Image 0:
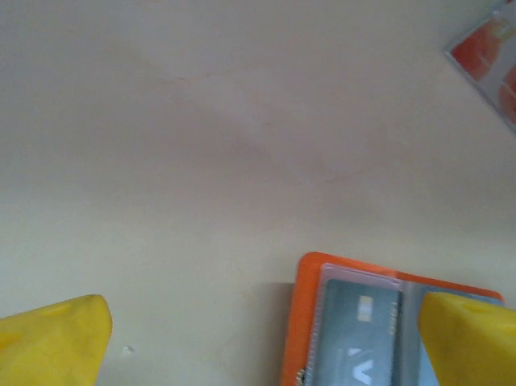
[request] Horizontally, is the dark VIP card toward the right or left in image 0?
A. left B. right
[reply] B
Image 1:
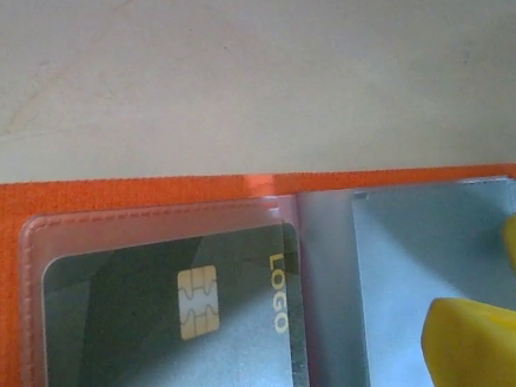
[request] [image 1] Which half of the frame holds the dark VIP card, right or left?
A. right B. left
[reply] B
